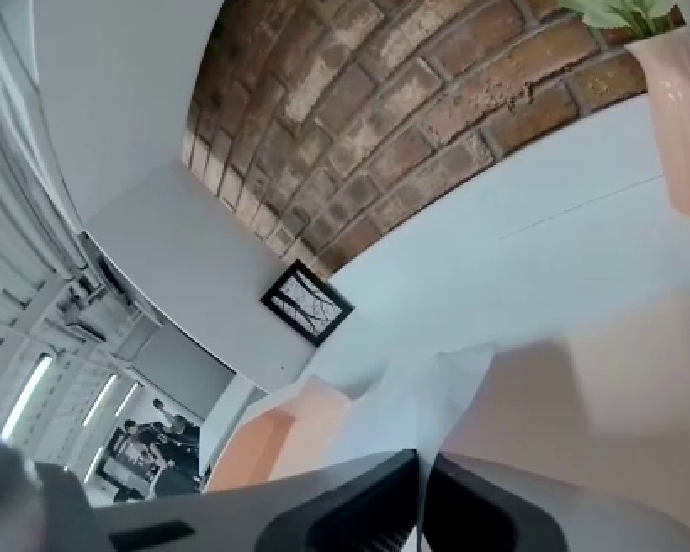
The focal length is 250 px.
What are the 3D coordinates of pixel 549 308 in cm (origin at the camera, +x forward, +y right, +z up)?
(14.1, 14.5, -1.8)

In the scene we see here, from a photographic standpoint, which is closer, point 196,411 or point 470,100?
point 470,100

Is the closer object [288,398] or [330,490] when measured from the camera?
[330,490]

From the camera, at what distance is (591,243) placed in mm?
149

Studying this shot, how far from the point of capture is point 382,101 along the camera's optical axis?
33.4 cm

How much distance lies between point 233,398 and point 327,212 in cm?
115.3

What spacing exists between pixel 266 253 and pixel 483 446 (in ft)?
1.803

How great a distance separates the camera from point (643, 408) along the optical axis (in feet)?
0.164

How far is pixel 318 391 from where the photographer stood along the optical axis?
250 millimetres

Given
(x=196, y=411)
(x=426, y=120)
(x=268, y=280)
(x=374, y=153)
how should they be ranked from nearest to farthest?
(x=426, y=120)
(x=374, y=153)
(x=268, y=280)
(x=196, y=411)

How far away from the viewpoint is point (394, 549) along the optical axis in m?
0.065

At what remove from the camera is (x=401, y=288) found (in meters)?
0.416

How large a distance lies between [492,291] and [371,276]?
0.844ft

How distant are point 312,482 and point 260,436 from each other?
0.327 metres

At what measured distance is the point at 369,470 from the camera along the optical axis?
77 mm

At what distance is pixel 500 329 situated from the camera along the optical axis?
0.168m

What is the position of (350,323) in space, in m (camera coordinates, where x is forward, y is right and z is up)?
(0.486, 0.009, -0.091)

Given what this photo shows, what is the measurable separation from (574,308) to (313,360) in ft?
1.519

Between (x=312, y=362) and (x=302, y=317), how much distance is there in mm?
95

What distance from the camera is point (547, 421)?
87 millimetres

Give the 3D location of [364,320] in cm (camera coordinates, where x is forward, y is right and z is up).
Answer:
(43.9, 3.2, -7.7)

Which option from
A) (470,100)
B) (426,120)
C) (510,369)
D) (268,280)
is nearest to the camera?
(510,369)

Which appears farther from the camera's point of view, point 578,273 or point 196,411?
point 196,411
